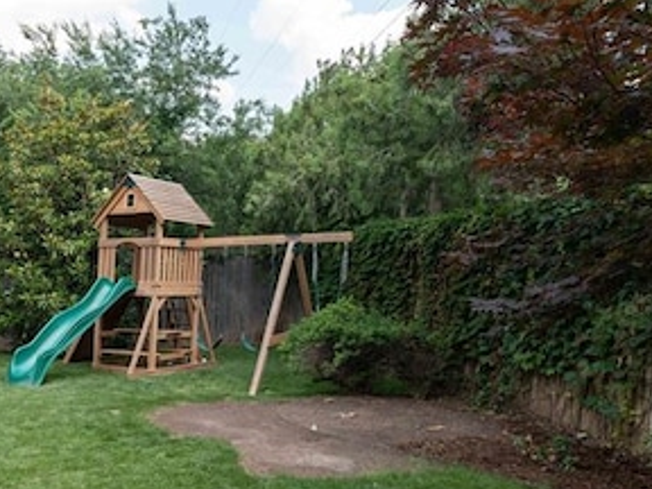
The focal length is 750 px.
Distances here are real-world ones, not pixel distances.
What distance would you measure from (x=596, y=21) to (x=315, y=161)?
32.3 ft

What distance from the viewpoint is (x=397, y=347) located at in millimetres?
8798

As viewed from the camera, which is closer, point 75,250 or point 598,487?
point 598,487

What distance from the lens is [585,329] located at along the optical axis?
6850 mm

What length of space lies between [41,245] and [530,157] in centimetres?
968

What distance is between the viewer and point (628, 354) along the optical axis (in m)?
6.36

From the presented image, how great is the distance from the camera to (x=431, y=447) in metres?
6.21

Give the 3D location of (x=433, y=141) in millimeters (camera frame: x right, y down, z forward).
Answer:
(1306, -1288, 10253)

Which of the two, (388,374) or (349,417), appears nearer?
(349,417)

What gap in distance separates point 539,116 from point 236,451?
3780 millimetres

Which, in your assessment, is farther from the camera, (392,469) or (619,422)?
(619,422)

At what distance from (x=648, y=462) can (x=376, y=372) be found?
3424 millimetres

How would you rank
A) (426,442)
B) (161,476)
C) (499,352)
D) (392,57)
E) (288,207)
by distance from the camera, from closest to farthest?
(161,476), (426,442), (499,352), (392,57), (288,207)

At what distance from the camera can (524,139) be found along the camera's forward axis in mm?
3804

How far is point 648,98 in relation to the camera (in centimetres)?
243

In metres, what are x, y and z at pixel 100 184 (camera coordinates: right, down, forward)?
(-3.74, -1.00, 12.19)

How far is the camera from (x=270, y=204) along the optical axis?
13168mm

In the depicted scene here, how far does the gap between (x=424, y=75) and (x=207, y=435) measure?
3813 millimetres

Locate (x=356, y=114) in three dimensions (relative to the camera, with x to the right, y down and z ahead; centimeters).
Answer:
(35, -173, 1064)

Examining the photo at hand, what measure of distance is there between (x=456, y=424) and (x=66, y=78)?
13.2 m

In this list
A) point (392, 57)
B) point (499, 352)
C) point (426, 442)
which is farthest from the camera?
point (392, 57)

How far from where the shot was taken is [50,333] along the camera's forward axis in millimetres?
9760

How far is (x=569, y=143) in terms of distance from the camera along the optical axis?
8.71 feet
